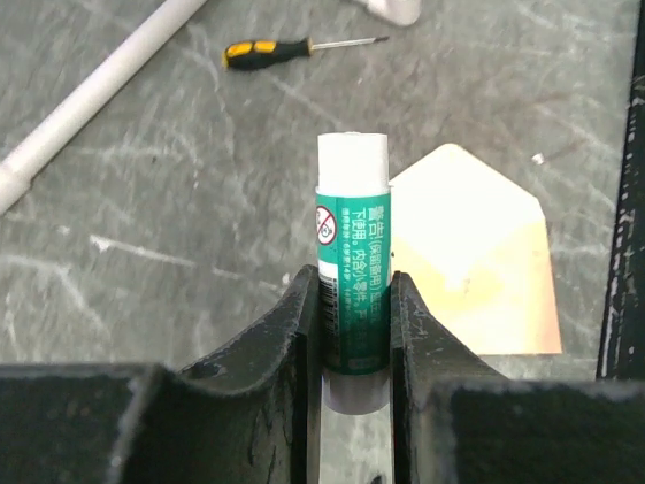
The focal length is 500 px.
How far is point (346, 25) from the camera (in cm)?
50.2
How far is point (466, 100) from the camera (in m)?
0.47
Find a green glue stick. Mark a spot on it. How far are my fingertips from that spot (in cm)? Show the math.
Where the fingertips would meet: at (363, 280), depth ≈ 14.9 cm
Green glue stick: at (352, 276), depth ≈ 12.2 cm
Ahead = object depth - fingertip depth = 12.2 - 14.9 = -2.7 cm
Right of the fingertips ≈ -0.2 cm
Down from the fingertips ≈ -0.4 cm
Total distance = sqrt(ahead^2 + right^2 + down^2) = sqrt((-2.7)^2 + (-0.2)^2 + (-0.4)^2) = 2.7 cm
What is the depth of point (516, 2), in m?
0.51
